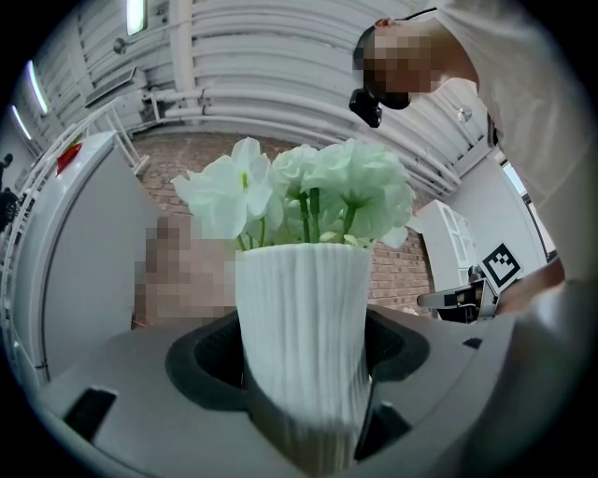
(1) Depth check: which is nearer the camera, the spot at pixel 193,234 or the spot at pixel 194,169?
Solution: The spot at pixel 193,234, it seems.
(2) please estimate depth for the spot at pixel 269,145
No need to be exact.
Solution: It's roughly 47 inches from the lens.
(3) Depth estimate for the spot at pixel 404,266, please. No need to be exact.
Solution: It's roughly 39 inches from the lens.
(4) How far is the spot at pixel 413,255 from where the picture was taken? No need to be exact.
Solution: I'd say 42 inches.
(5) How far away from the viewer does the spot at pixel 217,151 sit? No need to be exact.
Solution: The camera is 40 inches from the spot at pixel 217,151.
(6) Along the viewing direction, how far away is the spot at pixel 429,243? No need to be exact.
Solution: I'd say 41 inches.
